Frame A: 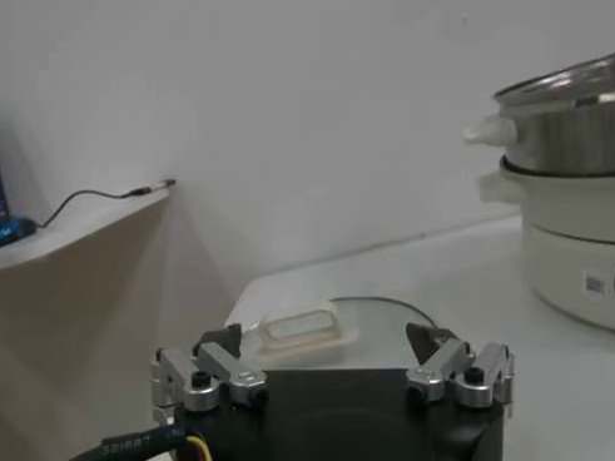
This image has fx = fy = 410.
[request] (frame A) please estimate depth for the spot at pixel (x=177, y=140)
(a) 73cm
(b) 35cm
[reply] a
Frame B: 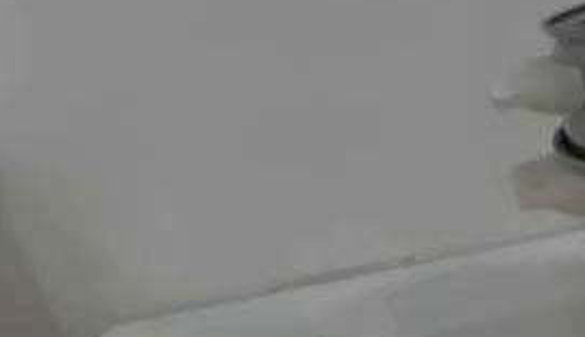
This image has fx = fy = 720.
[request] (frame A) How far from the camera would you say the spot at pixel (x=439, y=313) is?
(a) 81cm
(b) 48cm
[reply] b
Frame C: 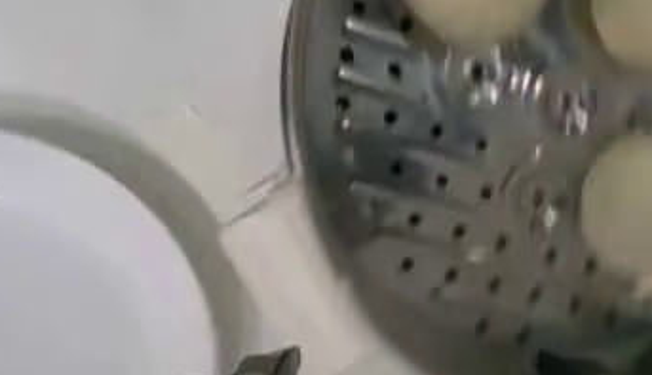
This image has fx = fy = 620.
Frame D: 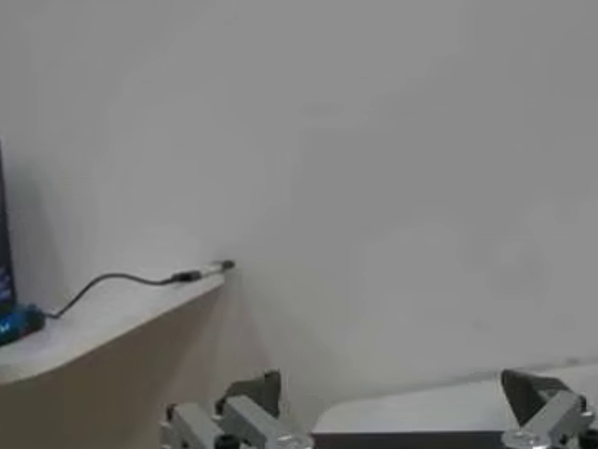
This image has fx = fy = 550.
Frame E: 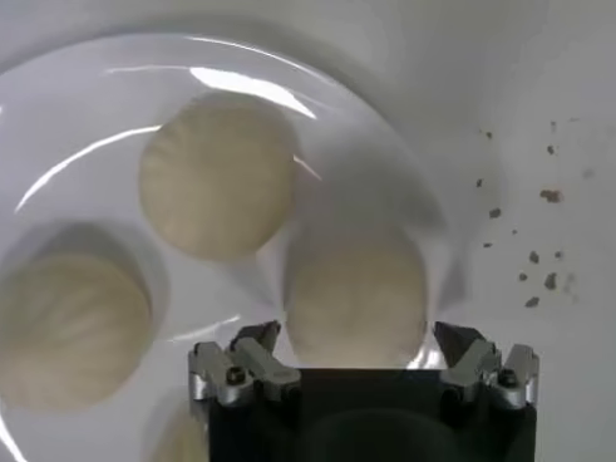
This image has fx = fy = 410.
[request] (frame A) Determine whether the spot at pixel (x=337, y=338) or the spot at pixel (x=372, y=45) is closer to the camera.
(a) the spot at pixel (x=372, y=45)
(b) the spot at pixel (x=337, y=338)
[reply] b
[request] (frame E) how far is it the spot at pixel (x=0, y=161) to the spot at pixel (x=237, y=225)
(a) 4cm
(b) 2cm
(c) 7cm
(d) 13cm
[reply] d
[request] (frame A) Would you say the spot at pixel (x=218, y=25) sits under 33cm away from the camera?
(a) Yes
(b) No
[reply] b
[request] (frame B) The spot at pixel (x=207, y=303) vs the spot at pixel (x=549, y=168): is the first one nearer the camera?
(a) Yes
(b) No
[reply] b
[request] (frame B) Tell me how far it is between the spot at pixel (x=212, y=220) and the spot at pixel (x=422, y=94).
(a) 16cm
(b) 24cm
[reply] b
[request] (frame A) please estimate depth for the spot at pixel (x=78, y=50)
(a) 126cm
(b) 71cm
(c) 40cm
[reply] b
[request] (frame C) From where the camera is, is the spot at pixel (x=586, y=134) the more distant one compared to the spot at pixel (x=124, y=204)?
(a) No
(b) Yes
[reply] a
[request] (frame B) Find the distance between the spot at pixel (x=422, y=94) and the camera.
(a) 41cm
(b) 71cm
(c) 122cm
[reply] b
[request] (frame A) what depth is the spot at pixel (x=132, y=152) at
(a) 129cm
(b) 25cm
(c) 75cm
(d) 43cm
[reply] c
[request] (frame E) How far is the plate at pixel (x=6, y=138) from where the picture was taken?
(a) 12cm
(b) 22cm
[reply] b
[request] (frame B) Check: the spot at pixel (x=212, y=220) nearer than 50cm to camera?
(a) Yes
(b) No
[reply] b
